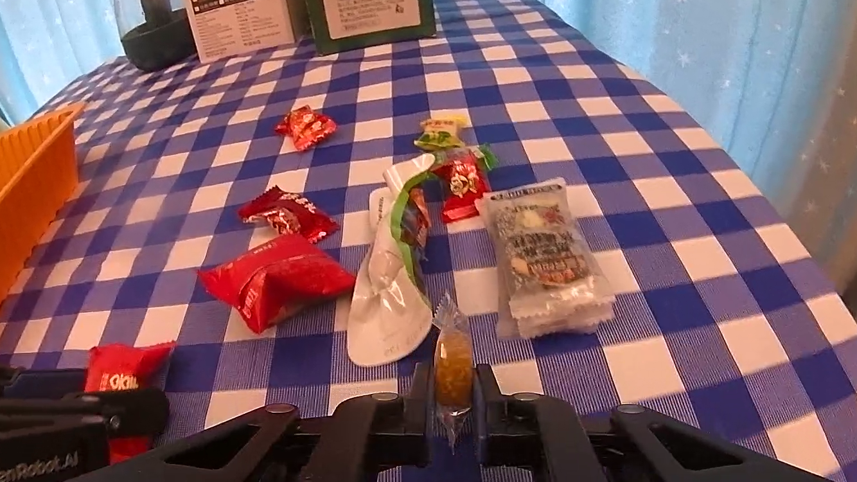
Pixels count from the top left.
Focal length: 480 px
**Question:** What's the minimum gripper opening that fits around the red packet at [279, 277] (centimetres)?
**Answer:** 3.4cm

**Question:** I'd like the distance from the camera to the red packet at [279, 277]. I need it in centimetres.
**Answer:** 19.4cm

